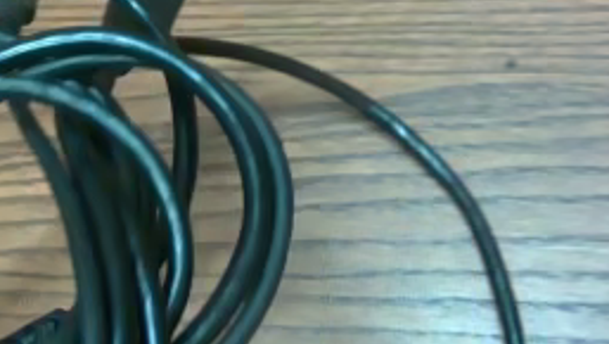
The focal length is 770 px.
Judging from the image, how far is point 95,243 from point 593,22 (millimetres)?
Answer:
Just about 175 millimetres.
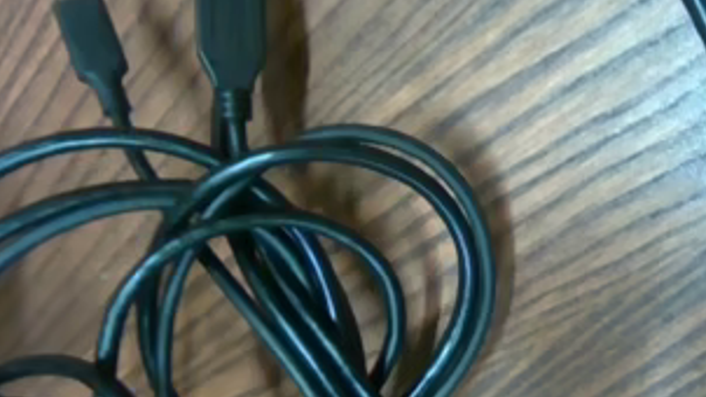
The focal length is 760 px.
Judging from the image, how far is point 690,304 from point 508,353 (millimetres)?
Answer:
Just about 47 millimetres.
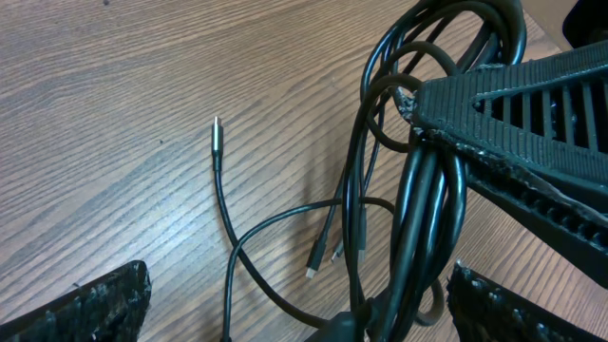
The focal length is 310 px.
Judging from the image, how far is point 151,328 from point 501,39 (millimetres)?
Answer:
Just about 269 millimetres.
